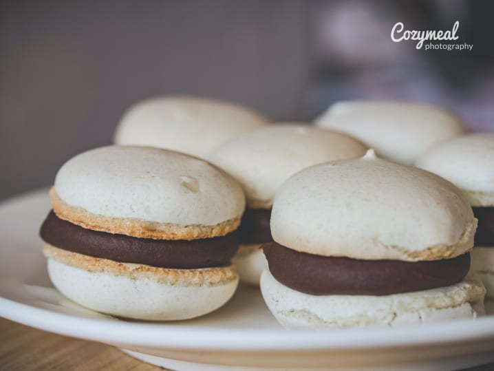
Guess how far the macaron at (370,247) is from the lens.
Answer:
Approximately 19 centimeters
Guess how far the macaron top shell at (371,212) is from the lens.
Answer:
Approximately 20 centimeters
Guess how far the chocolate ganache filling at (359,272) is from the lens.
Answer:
Approximately 19 centimeters
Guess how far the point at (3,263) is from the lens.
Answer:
Approximately 25 centimeters
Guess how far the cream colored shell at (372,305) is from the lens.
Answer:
Approximately 19 centimeters
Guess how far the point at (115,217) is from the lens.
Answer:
Approximately 21 centimeters
